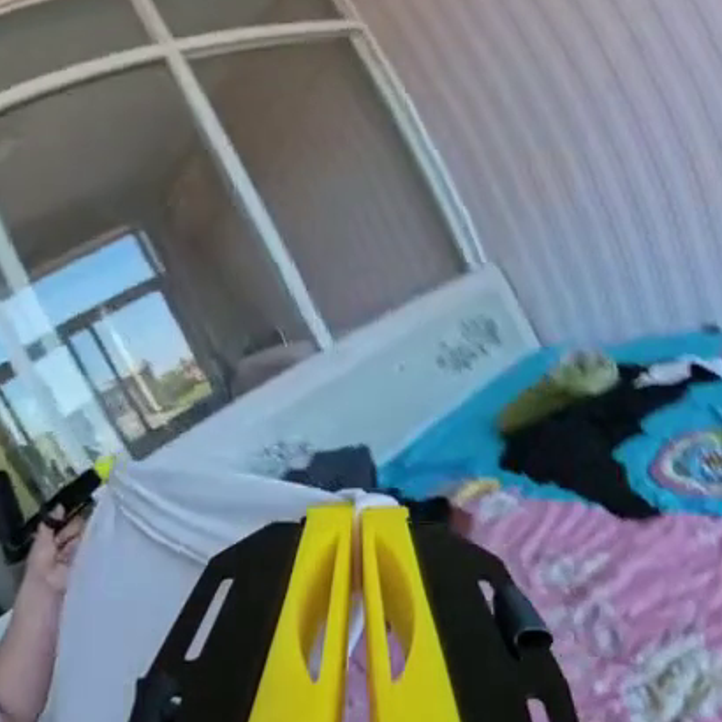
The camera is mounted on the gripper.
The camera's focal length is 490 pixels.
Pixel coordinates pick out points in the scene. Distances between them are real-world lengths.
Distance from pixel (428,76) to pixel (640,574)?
191.4 cm

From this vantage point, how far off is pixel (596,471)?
100.4 cm

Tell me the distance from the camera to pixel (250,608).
7.8 cm

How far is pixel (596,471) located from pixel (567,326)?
104.9 cm

